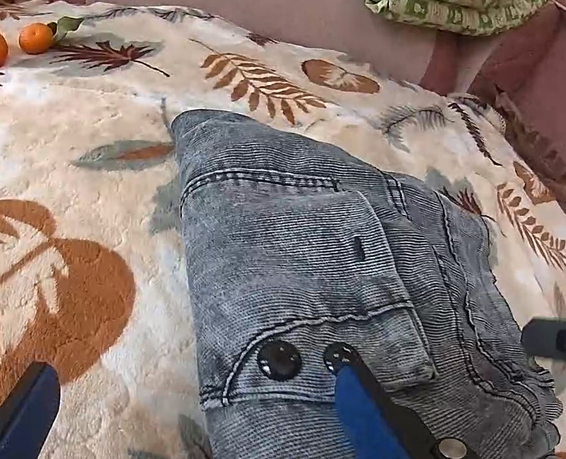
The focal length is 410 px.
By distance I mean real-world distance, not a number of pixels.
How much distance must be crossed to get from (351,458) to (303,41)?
0.658 metres

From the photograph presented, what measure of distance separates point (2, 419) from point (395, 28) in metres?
0.767

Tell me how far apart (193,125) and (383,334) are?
157 millimetres

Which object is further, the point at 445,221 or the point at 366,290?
the point at 445,221

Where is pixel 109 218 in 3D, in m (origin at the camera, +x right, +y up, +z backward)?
(-0.090, 0.006, -0.198)

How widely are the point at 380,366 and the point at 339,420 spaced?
0.097ft

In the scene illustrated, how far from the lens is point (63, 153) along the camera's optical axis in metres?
0.221

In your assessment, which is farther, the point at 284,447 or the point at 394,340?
the point at 394,340

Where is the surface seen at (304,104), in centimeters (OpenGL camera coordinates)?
(2.4, 11.8, -37.2)

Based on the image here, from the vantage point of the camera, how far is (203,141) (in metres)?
0.208

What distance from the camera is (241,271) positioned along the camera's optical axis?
0.148 meters

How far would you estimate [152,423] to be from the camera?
131 millimetres

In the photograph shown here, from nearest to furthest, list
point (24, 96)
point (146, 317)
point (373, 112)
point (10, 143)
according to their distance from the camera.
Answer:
1. point (146, 317)
2. point (10, 143)
3. point (24, 96)
4. point (373, 112)

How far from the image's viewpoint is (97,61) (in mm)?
329

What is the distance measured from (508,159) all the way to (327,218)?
0.583m

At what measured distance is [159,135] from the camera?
273 millimetres

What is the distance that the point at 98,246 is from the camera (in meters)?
0.182

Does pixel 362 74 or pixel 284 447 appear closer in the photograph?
pixel 284 447

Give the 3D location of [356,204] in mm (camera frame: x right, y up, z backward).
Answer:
(34, 12, -188)

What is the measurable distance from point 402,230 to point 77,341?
156 millimetres

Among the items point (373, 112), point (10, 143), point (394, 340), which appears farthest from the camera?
point (373, 112)

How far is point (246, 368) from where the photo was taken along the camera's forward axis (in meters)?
0.120

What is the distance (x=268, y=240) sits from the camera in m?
0.161
